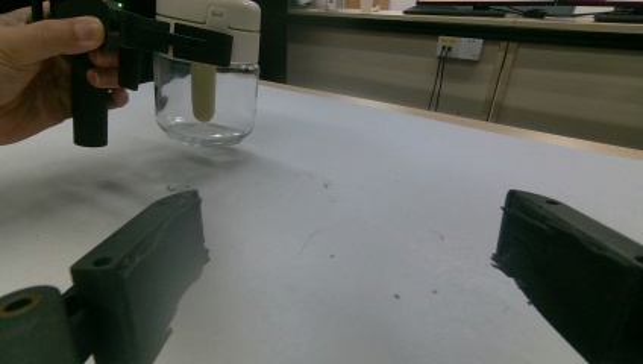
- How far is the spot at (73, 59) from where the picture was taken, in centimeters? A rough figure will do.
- About 24 cm.
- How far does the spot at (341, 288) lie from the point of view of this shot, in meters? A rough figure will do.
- Roughly 0.18 m.
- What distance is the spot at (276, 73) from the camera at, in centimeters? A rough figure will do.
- It's roughly 150 cm from the lens.
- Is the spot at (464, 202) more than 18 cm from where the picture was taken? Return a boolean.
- True
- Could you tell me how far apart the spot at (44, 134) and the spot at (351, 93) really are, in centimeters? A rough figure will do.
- approx 140 cm
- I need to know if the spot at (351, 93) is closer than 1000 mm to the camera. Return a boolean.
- False
